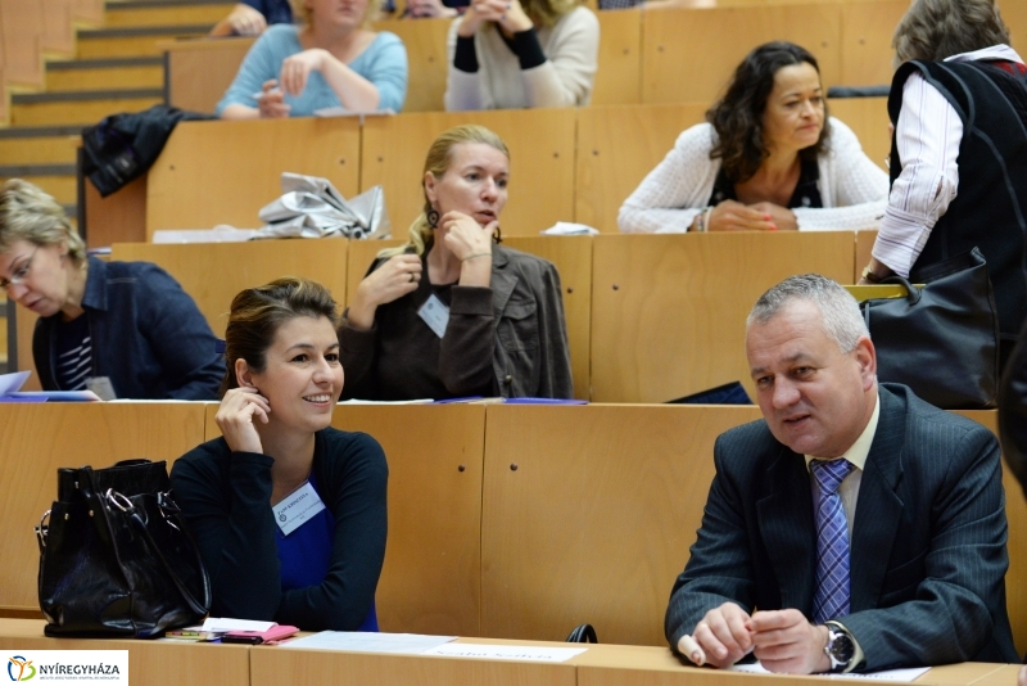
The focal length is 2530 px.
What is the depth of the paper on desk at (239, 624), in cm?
383.0
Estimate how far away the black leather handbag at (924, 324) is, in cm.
446.1
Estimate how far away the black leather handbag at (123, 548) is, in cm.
380.1
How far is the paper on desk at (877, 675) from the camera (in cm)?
324.8
